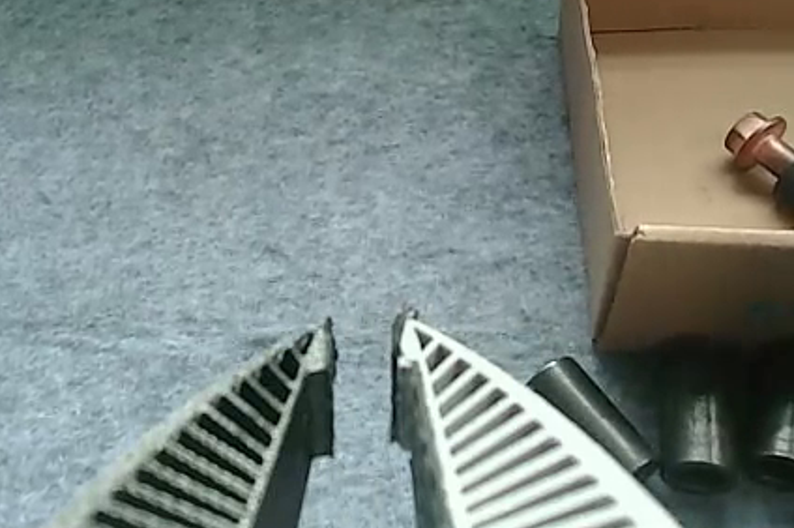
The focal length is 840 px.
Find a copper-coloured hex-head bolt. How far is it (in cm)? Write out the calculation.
Location: (753, 141)
Endpoints: (758, 164), (766, 118)
Apparent size = √((766 − 758)² + (164 − 118)²) = 47 px
Real size ≈ 1.5 cm
Distance = focal length × real size / apparent size = 840 × 1.5 / 47 = 26.8 cm
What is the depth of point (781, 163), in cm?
26.2
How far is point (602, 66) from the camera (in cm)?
31.6
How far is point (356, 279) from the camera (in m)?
0.261
